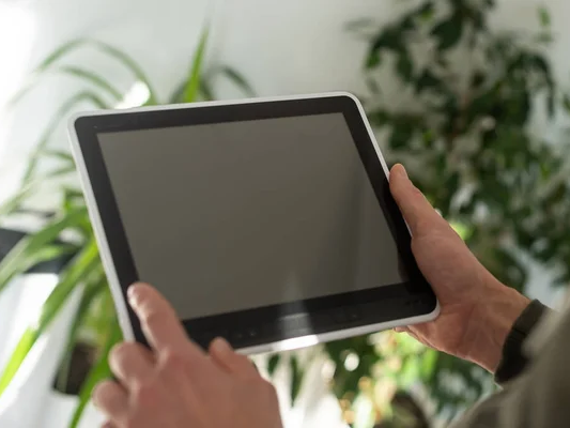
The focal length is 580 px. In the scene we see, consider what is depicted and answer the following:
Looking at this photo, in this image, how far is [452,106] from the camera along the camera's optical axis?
127cm

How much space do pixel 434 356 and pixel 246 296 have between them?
28.4 inches

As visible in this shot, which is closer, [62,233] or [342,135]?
[342,135]

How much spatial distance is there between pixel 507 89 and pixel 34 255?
39.1 inches

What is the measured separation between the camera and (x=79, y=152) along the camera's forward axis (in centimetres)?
56

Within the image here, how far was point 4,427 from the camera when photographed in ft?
3.37

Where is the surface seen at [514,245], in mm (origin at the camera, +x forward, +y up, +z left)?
(1375, -75, -547)

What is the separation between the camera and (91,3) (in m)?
1.01

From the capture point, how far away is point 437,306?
656 mm

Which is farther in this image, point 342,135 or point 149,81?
point 149,81

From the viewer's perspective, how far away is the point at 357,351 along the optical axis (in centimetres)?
113

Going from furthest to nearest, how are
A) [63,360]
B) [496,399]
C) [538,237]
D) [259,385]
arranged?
[538,237] > [63,360] > [259,385] > [496,399]

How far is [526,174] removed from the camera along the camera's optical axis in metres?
1.33

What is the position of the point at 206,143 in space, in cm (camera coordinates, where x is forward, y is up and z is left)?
(63, 8, 8)

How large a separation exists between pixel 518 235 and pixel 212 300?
3.03 ft

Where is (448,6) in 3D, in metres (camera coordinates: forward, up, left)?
(1.30, 0.47, -0.37)

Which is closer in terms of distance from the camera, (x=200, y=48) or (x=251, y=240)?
(x=251, y=240)

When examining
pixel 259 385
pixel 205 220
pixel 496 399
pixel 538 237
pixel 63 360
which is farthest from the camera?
pixel 538 237

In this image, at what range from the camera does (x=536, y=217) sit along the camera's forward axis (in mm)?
1372

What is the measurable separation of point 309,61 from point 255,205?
69cm

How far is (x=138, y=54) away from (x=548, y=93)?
0.93 meters

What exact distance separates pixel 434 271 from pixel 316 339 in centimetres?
19

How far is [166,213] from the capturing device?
1.91 feet
